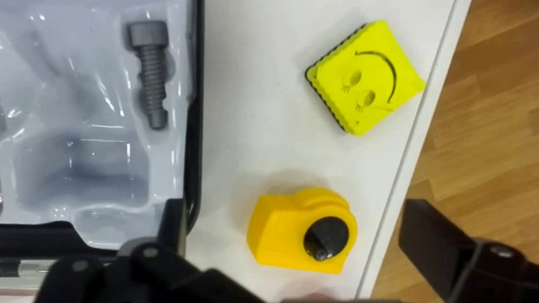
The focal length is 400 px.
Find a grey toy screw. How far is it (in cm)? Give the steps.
Position in the image: (147, 32)
Edge pixels: (147, 21), (160, 129)
Size in pixels = √((160 - 147)² + (129 - 21)²) = 109 px
Actual size ≈ 5.4 cm
Distance from the camera = focal length · actual size / size in pixels = 400 · 5.4 / 109 = 19.8 cm
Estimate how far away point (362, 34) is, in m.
0.231
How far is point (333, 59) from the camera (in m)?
0.233
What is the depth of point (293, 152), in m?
0.268
